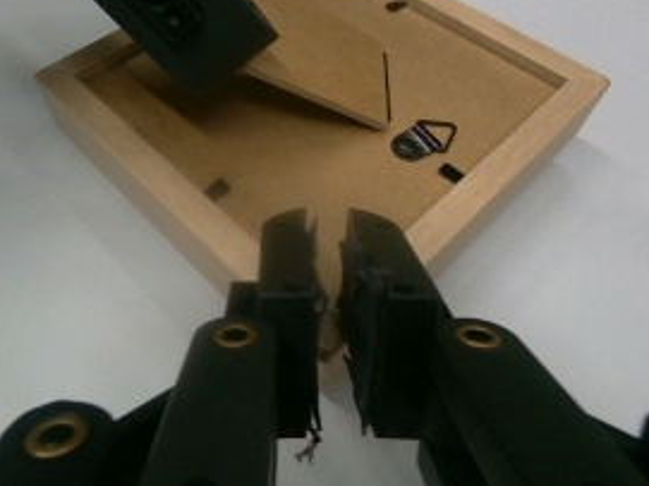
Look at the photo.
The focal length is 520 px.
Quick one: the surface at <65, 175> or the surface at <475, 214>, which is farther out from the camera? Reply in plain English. the surface at <65, 175>
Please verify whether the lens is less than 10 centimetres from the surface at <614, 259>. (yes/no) No
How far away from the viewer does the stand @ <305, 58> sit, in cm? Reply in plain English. Somewhere near 13.3 centimetres.
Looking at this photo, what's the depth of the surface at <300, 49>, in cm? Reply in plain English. 13.4 centimetres from the camera.
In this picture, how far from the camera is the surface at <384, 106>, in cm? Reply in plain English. Its depth is about 14.8 centimetres.
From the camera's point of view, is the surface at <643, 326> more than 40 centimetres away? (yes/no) No
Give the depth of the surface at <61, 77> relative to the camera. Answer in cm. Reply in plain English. Depth: 14.3 centimetres.
